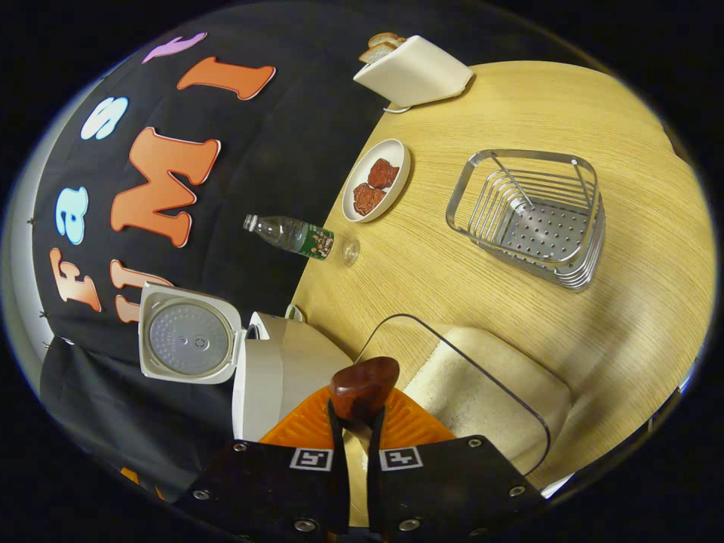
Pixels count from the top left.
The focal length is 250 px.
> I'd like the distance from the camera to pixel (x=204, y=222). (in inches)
It's roughly 23 in from the lens.
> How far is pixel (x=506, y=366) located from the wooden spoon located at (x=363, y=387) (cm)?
Close to 14 cm.
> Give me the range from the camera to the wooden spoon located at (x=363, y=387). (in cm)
I'd estimate 9 cm.
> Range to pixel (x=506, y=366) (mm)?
161 mm from the camera.
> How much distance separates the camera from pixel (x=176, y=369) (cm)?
36 cm from the camera.
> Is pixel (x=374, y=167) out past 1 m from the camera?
No.
